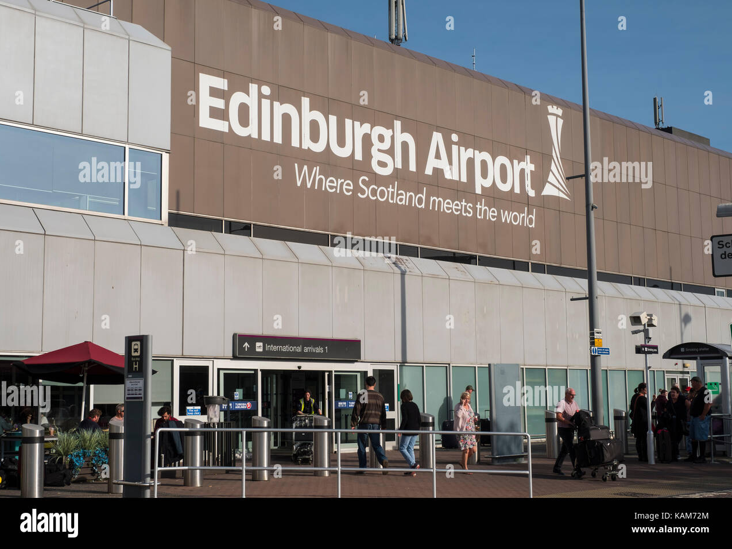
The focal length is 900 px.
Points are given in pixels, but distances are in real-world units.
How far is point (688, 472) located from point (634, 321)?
5.20 meters

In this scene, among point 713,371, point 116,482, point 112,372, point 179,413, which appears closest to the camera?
point 116,482

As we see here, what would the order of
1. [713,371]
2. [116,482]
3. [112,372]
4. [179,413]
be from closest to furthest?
[116,482], [112,372], [179,413], [713,371]

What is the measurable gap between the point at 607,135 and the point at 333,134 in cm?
1450

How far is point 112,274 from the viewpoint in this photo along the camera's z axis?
20.4 meters

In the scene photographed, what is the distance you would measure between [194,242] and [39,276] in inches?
170

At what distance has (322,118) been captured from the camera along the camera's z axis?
2698 centimetres

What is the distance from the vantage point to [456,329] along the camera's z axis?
92.9ft

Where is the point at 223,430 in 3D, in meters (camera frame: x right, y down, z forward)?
(-2.17, 2.37, 13.76)

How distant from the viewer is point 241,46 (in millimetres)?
25151

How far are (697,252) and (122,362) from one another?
30340 millimetres

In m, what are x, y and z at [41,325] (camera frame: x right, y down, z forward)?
(-6.85, 1.08, 19.05)

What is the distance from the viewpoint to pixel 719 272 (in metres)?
14.0

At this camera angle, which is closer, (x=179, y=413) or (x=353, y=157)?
(x=179, y=413)

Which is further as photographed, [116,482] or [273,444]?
[273,444]

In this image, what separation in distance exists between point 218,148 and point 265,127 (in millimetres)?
1819

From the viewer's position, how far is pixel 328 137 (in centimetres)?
2709

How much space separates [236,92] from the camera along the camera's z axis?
2487cm

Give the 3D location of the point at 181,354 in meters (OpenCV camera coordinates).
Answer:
(-4.39, 1.89, 21.52)

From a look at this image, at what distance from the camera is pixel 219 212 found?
23994mm

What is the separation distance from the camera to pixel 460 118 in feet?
102

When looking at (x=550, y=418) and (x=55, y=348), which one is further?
(x=550, y=418)

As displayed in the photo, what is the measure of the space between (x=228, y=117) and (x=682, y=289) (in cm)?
2364
